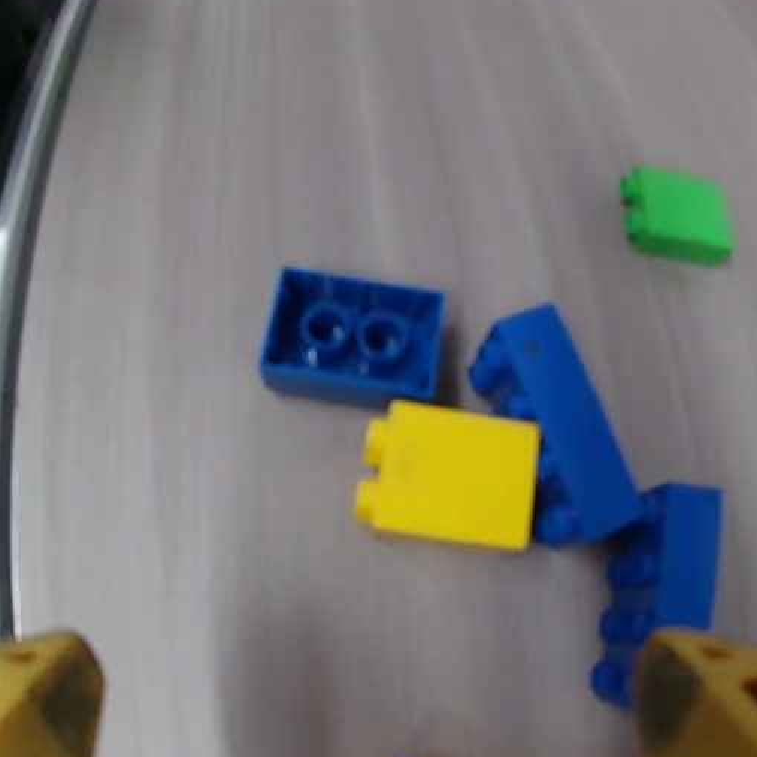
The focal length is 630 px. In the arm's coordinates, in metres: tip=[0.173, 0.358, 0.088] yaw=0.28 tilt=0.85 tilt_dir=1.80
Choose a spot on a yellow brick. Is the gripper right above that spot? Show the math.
Yellow brick: at (450, 475)
Where the gripper would land: (368, 647)
Error right in the picture ≈ 0.019 m
Error up in the picture ≈ 0.044 m
Picture right, in the arm's axes = (cos(yaw), sin(yaw)) = (cos(0.28), sin(0.28)) = (0.961, 0.276)
Picture up, in the arm's axes = (-sin(yaw), cos(yaw)) = (-0.276, 0.961)
Move = error right · picture right + error up · picture up = 0.019 · (0.961, 0.276) + 0.044 · (-0.276, 0.961) = (0.006, 0.048) m
Goal = tip + move = (0.173, 0.358) + (0.006, 0.048) = (0.179, 0.406) m
Distance to move = √(0.006² + 0.048²) = 0.048 m
Lined up (within 0.02 m)? 0.048 ≥ 0.02, so no
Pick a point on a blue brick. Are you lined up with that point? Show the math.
Blue brick: at (559, 427)
Where the gripper would land: (368, 647)
Error right in the picture ≈ 0.048 m
Error up in the picture ≈ 0.056 m
Picture right, in the arm's axes = (cos(yaw), sin(yaw)) = (cos(0.28), sin(0.28)) = (0.961, 0.276)
Picture up, in the arm's axes = (-sin(yaw), cos(yaw)) = (-0.276, 0.961)
Move = error right · picture right + error up · picture up = 0.048 · (0.961, 0.276) + 0.056 · (-0.276, 0.961) = (0.031, 0.067) m
Goal = tip + move = (0.173, 0.358) + (0.031, 0.067) = (0.204, 0.425) m
Distance to move = √(0.031² + 0.067²) = 0.074 m
Lined up (within 0.02 m)? 0.074 ≥ 0.02, so no
